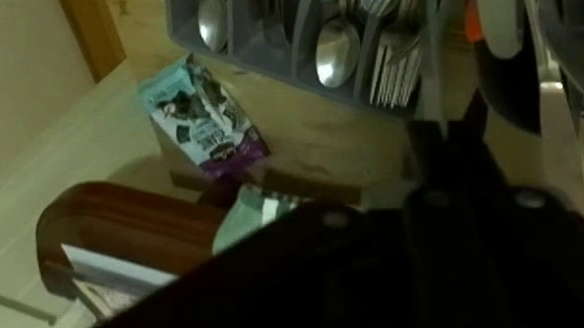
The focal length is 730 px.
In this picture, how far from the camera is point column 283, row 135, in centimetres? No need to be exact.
approx. 76 cm

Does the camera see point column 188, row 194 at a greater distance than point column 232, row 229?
yes

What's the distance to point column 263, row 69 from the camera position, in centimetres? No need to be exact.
approx. 66 cm

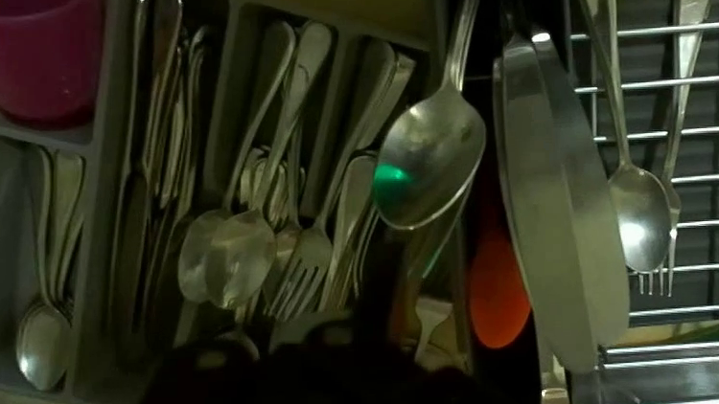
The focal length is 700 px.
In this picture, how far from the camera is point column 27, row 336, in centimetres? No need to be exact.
approx. 51 cm

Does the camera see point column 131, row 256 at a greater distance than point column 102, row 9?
yes

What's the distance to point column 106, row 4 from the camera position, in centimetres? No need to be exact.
approx. 41 cm

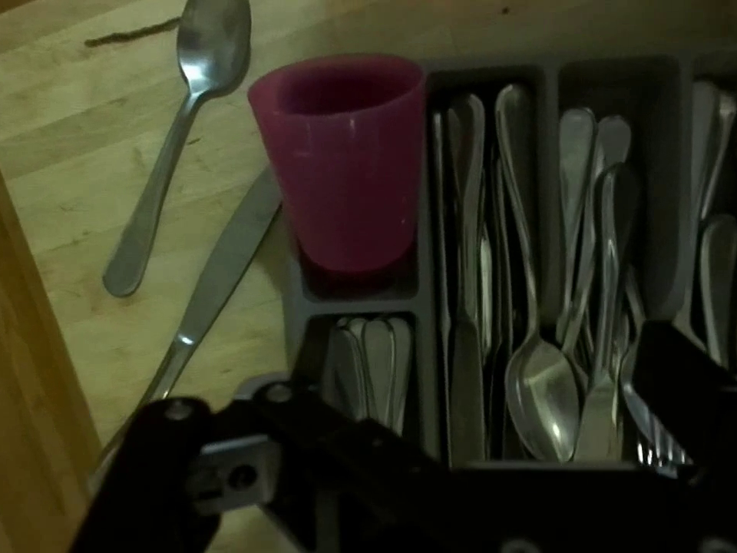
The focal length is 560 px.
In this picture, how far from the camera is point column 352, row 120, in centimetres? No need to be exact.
approx. 21 cm

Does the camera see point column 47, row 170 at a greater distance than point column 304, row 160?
yes

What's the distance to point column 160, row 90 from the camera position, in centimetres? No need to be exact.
approx. 33 cm

